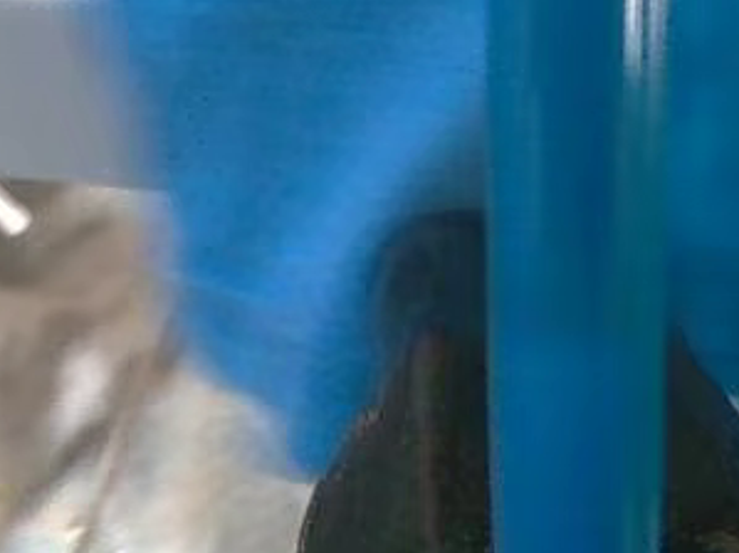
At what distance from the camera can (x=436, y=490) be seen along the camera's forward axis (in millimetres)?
64

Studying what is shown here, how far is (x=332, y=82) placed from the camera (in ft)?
0.35

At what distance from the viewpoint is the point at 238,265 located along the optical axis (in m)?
0.12

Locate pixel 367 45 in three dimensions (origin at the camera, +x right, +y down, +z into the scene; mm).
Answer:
(0, -25, 105)

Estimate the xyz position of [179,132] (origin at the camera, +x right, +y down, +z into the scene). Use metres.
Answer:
(-0.022, -0.017, 0.119)

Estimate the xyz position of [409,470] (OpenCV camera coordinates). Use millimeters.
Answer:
(3, 12, 65)

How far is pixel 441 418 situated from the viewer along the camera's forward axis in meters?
0.07

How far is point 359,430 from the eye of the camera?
0.241 ft

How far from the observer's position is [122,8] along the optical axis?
0.396ft

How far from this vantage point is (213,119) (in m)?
0.12

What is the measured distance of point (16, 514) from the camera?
2.863ft

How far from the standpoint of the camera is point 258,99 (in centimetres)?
11.3
